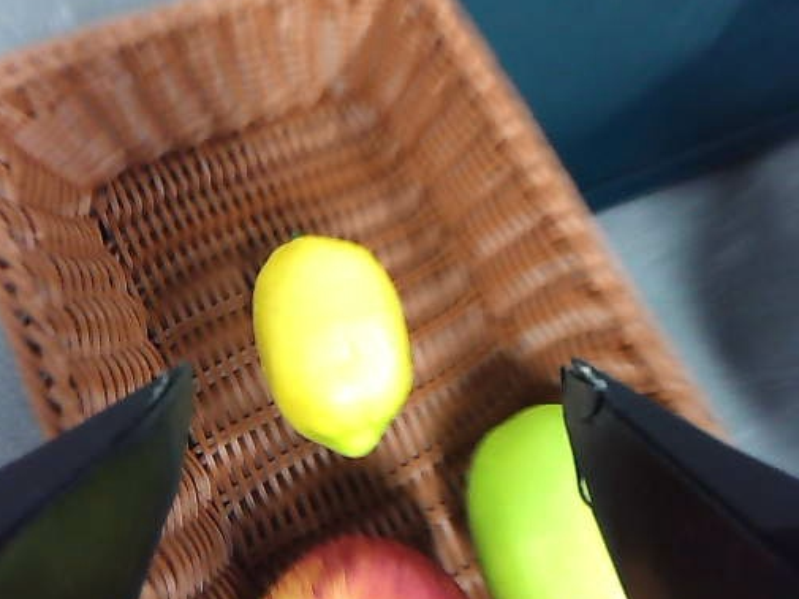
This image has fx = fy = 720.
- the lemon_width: 2 inches
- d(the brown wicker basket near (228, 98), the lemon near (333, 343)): 5 inches
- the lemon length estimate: 3 inches
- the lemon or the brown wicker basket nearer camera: The lemon
